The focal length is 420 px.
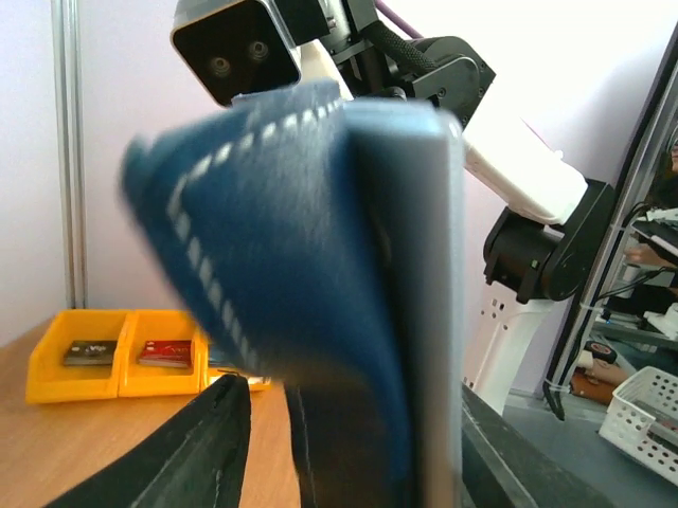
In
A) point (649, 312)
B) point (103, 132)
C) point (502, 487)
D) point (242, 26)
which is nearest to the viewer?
point (502, 487)

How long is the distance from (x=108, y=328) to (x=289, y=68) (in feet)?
2.44

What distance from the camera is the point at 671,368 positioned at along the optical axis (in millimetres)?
1074

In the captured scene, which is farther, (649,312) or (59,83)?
(649,312)

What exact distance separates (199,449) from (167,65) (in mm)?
808

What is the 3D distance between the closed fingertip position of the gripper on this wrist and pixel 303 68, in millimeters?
145

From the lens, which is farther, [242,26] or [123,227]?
[123,227]

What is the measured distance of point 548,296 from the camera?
417 millimetres

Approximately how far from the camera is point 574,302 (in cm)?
77.4

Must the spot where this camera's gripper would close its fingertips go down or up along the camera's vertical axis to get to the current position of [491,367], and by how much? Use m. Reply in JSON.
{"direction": "down", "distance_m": 0.098}

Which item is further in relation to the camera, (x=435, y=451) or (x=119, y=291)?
(x=119, y=291)

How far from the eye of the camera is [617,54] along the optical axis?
0.65 metres

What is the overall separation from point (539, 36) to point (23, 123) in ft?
2.81

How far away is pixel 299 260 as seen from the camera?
5.8 centimetres

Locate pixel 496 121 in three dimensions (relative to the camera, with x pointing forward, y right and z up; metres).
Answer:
(0.315, 0.123, 0.099)

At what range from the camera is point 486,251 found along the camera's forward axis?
18.30 inches

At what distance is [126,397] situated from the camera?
663 millimetres

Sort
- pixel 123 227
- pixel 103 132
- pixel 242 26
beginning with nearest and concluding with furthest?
pixel 242 26 → pixel 103 132 → pixel 123 227

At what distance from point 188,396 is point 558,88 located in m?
0.80

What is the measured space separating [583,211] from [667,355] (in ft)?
3.53

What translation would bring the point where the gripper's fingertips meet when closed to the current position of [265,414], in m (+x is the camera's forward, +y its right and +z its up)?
(0.587, -0.117, -0.236)

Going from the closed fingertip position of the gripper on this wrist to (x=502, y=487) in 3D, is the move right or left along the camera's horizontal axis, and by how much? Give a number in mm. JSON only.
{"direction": "right", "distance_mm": 22}

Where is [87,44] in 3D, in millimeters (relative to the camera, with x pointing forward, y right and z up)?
(733, -444, 368)

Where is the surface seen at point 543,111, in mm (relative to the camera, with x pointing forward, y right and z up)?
(690, 349, 234)

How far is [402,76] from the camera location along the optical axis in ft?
0.85

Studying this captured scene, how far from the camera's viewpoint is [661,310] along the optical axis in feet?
3.93

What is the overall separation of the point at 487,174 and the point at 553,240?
122mm
